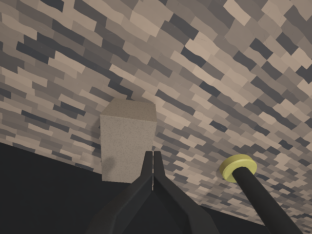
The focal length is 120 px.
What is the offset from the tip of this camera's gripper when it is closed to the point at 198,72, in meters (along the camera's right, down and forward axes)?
(0.080, -0.114, 0.132)

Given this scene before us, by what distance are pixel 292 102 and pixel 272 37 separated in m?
0.150

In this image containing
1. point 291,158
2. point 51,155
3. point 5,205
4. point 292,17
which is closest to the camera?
point 292,17

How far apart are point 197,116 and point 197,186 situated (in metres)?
0.245

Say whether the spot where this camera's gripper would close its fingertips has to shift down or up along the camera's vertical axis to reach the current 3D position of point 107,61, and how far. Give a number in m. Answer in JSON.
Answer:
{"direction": "up", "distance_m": 0.127}

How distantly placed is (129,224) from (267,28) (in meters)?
2.296

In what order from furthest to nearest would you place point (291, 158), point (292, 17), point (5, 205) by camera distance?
point (5, 205) > point (291, 158) > point (292, 17)

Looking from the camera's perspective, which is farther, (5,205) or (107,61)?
(5,205)

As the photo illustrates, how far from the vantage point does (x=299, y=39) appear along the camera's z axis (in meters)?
0.206

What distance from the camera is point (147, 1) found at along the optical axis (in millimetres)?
177

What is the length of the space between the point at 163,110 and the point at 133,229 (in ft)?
7.474

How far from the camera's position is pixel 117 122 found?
0.177 metres

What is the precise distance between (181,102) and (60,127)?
266 millimetres

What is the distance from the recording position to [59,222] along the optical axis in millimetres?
1615

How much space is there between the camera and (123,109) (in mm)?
201

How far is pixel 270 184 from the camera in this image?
1.263ft

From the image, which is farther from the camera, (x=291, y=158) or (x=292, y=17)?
(x=291, y=158)

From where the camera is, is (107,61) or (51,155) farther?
(51,155)

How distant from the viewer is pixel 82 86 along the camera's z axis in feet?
0.749

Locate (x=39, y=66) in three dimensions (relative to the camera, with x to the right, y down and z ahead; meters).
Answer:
(-0.201, -0.088, 0.210)

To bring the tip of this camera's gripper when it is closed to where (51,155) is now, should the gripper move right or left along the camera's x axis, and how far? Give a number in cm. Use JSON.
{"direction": "left", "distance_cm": 25.4}

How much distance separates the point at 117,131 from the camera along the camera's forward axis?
184 millimetres

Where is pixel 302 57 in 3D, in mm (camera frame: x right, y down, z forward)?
(263, -108, 219)

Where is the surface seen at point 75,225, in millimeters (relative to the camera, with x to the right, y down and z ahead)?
(-1108, 1474, 1663)

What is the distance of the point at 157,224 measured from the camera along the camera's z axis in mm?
1742

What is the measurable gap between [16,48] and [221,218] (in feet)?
8.168

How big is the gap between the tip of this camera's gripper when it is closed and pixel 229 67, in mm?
225
